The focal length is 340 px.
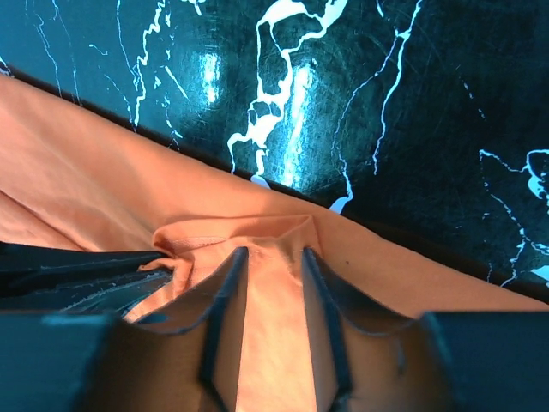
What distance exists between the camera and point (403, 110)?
0.12 metres

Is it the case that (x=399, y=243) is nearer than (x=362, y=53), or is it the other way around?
(x=362, y=53)

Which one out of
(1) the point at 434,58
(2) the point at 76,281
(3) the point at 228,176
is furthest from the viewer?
(2) the point at 76,281

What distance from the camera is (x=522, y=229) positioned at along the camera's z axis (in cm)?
11.4

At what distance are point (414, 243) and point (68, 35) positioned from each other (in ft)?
0.66

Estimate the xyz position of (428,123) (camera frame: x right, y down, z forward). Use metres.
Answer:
(0.051, -0.029, 0.114)

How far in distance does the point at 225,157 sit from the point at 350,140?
0.06 metres

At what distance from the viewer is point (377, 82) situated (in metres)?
0.12

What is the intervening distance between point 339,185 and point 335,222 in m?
0.02

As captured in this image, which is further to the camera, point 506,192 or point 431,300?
point 431,300

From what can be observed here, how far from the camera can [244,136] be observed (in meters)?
0.15

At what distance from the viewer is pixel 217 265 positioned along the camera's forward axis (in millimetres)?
191

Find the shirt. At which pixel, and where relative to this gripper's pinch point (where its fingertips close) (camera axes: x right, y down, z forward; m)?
(86, 171), offset (-0.120, -0.044, 0.063)

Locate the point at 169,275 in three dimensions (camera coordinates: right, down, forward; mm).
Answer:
(-65, 40, 201)

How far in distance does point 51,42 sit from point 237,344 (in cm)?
19.5

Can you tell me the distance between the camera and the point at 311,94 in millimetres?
129

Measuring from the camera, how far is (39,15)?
181 mm

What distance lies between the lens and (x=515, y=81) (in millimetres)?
98
